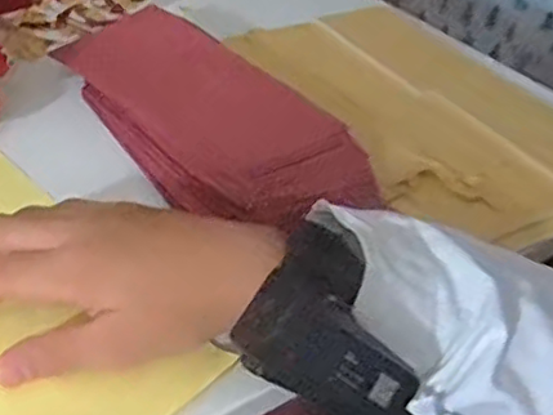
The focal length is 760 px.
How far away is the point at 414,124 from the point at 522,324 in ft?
0.61

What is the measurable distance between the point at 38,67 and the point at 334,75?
0.666ft

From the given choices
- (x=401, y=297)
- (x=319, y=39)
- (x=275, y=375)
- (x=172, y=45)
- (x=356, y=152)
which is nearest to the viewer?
(x=275, y=375)

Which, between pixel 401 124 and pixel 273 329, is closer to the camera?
pixel 273 329

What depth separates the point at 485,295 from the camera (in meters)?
0.33

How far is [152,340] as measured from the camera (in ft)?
1.01

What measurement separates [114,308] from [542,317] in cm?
18.1

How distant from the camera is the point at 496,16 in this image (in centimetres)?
141.0

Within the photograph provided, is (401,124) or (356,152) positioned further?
(401,124)

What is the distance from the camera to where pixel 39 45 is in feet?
1.70

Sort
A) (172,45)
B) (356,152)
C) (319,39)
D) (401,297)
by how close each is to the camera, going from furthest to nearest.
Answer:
1. (319,39)
2. (172,45)
3. (356,152)
4. (401,297)

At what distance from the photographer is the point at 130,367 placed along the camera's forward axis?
308mm

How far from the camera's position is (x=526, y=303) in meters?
0.35

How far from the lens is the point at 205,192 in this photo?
15.42 inches

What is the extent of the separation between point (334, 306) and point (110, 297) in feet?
0.29

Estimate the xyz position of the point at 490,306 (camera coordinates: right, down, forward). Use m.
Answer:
(0.086, 0.040, 0.331)

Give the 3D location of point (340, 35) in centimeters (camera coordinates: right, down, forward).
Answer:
(4.7, -13.2, 58.8)

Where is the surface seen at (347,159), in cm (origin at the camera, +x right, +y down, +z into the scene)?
(3.8, -2.7, 43.3)

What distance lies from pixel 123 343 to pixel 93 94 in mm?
202

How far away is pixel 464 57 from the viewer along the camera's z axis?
586mm

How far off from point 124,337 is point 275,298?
0.06 m

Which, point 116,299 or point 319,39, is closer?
point 116,299

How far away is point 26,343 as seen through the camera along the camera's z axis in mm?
297
